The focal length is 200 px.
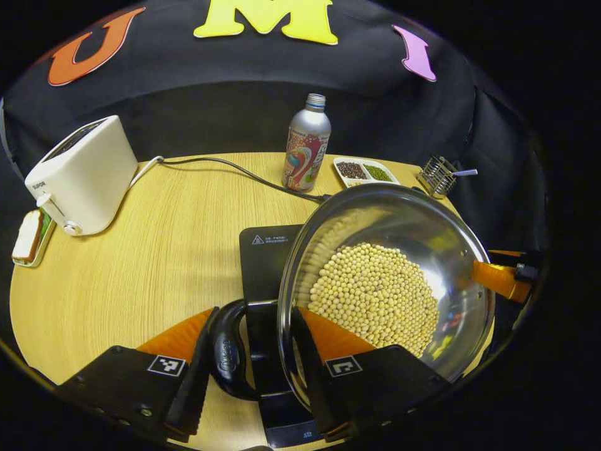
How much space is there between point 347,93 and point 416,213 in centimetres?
43.9

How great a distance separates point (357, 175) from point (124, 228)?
442 millimetres

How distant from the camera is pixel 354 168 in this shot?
0.397 metres

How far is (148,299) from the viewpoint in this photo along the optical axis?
0.180 m

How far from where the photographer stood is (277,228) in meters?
0.220

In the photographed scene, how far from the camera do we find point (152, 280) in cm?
19.8

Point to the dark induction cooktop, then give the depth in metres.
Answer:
(267,250), 0.198 metres

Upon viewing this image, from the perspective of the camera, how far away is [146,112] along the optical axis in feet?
0.981

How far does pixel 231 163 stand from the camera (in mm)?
350

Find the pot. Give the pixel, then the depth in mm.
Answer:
[387, 282], 212 mm

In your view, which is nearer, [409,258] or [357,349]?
[357,349]

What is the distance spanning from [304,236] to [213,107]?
1.462 ft

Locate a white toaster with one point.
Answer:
(81, 175)

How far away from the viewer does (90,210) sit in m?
0.171

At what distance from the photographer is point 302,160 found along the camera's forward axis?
0.945 feet

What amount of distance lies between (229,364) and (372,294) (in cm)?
16.3

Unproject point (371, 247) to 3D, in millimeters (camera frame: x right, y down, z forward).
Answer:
(89, 30, 236)

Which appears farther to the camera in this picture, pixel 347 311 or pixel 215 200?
pixel 215 200

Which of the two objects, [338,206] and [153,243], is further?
[153,243]

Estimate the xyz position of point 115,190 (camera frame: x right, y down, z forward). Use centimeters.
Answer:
(-31.1, -7.4, 22.9)
